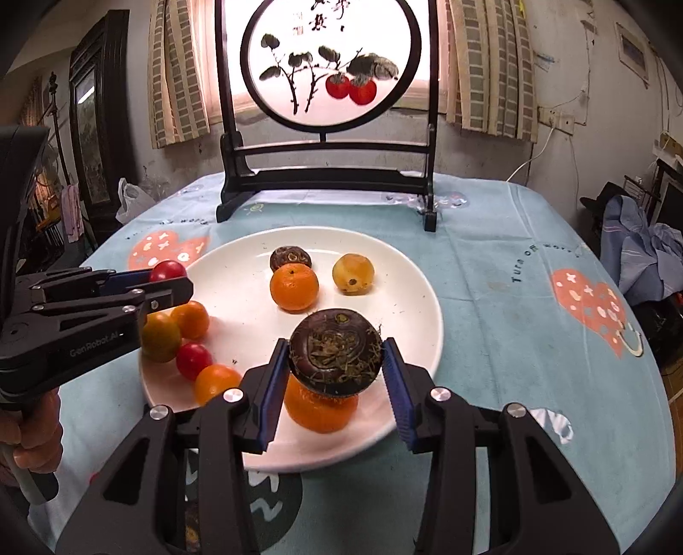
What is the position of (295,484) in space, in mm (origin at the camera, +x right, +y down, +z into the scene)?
(-27, 129, 127)

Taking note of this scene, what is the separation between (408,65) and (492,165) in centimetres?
78.8

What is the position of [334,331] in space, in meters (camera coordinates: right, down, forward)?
(-0.002, 0.023, 0.113)

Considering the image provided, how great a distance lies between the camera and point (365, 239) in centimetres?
27.9

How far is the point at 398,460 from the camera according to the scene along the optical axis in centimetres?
13.6

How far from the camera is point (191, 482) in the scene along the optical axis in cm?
11.8

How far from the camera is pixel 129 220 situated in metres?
0.883

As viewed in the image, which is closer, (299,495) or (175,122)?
(299,495)

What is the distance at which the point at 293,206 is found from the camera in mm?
422

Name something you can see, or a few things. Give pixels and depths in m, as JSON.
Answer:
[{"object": "large white oval ceramic plate", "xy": [431, 316], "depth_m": 0.193}, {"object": "light-blue printed cloth", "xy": [512, 325], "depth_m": 0.202}, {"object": "round painted screen", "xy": [330, 64], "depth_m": 0.292}, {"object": "orange mandarin", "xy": [319, 412], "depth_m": 0.134}]

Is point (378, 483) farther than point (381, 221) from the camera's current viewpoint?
No

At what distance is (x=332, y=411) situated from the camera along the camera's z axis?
13.5cm

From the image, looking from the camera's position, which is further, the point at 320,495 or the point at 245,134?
the point at 245,134

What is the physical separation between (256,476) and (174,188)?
1.512 metres

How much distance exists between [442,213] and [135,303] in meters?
0.408

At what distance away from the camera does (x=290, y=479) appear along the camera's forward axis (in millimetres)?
129

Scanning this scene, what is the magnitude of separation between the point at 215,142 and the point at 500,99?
118.0cm

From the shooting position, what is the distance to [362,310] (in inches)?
9.27
